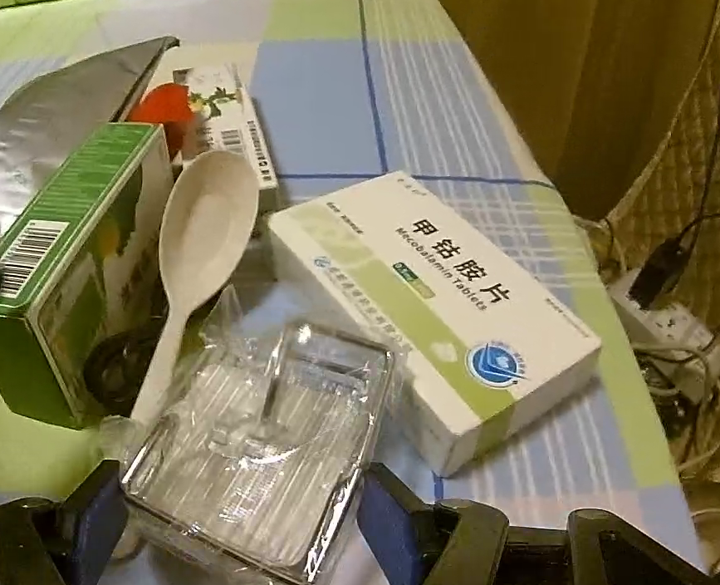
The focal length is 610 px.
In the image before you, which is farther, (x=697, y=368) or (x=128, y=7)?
(x=697, y=368)

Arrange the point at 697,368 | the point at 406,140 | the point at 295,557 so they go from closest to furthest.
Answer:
the point at 295,557 < the point at 406,140 < the point at 697,368

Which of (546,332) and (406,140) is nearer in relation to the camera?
(546,332)

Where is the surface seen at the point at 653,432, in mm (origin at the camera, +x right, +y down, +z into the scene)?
(115, 51, 217)

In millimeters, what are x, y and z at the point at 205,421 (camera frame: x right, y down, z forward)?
(-36, 31, 142)

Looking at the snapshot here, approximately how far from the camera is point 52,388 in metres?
0.18

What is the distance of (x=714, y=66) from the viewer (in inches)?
25.34

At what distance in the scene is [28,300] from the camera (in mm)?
166

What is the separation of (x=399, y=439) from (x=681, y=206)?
692mm

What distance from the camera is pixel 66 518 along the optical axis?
0.301 feet

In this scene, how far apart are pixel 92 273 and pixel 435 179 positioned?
185 mm

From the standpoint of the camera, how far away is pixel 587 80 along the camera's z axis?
31.05 inches

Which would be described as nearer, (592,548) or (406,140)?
(592,548)

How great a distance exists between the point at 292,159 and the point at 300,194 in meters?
0.03

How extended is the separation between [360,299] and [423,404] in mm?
47

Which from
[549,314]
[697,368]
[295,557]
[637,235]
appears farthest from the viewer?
[637,235]

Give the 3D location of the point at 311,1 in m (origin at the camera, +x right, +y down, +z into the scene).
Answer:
(-0.032, -0.249, 0.491)

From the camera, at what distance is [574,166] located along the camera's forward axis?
0.89m

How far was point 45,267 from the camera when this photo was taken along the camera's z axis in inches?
6.97

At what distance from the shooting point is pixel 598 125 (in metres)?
0.84

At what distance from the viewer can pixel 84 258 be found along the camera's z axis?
0.622 ft

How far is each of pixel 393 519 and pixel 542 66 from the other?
778mm

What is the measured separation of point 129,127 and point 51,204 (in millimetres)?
56
